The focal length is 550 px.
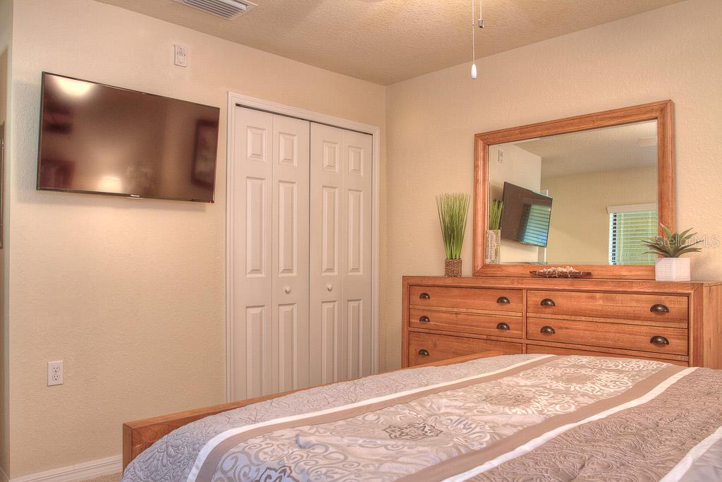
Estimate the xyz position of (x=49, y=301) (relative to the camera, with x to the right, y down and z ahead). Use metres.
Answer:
(-1.59, 0.31, 2.80)

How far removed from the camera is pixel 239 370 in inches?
140

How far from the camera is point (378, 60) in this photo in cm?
391

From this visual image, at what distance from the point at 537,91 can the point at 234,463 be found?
10.5 ft

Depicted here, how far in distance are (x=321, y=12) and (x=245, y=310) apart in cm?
189

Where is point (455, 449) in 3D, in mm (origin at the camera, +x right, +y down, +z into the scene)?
(178, 390, 1029)

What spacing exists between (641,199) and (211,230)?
255cm

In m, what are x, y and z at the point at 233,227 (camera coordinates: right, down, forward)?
(-0.82, -0.09, 3.53)

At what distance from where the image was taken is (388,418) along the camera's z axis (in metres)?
1.25

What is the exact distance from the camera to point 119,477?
2912 millimetres

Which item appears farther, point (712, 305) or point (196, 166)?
point (196, 166)

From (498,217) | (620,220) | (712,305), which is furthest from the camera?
(498,217)

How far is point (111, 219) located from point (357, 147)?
196cm

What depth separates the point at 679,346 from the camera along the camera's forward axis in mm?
2582

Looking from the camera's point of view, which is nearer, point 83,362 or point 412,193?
point 83,362

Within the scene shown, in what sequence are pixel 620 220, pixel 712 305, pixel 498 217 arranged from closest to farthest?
pixel 712 305 < pixel 620 220 < pixel 498 217

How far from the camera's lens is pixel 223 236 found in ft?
11.5

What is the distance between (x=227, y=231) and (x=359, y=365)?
156 centimetres

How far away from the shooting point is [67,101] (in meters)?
2.78

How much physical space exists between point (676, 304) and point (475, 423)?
1878 millimetres

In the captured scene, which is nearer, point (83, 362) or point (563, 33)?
point (83, 362)

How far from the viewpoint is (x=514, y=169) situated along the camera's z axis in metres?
3.70

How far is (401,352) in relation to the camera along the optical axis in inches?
156
